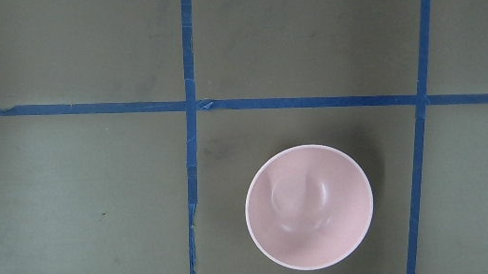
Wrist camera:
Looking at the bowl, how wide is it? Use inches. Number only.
4.7

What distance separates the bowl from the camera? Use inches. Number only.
17.8

